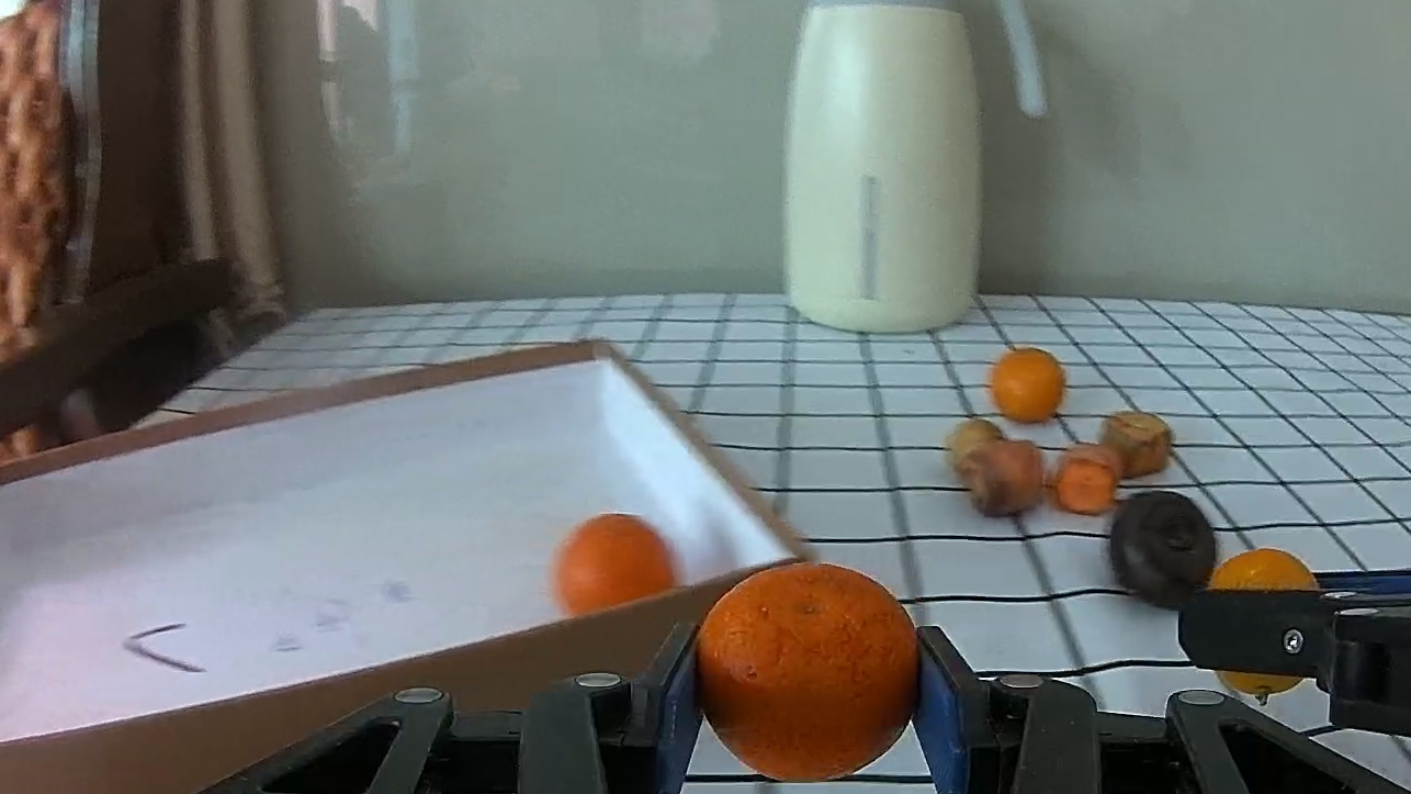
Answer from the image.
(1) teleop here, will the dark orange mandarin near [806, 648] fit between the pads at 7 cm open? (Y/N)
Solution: Y
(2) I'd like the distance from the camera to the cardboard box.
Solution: 24.0 cm
